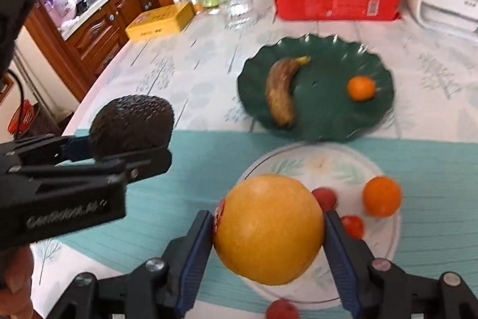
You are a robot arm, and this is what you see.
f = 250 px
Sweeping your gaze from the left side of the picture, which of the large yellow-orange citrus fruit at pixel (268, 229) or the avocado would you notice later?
The large yellow-orange citrus fruit.
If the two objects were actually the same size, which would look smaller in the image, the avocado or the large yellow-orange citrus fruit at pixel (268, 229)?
The avocado.
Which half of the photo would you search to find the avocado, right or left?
Left.
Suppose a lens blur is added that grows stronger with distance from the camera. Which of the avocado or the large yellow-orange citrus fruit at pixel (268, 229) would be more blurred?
The avocado.
